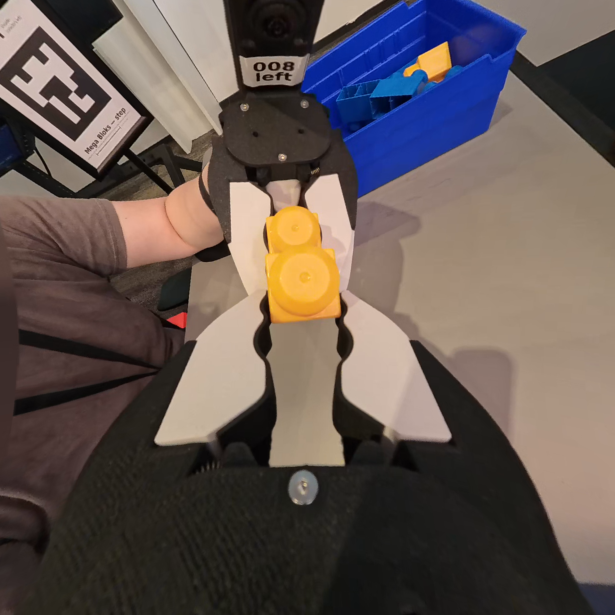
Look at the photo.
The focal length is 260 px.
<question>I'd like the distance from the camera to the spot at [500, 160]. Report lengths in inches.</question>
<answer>Close to 12.7 in.</answer>
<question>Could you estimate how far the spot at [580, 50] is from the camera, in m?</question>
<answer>About 0.338 m.</answer>
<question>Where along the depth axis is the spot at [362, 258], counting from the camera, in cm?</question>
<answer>Depth: 34.8 cm.</answer>
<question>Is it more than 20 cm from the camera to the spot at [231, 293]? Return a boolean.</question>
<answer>true</answer>
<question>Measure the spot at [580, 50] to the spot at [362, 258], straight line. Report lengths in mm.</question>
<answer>Looks like 393 mm.</answer>
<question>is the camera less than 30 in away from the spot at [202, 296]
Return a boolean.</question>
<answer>true</answer>
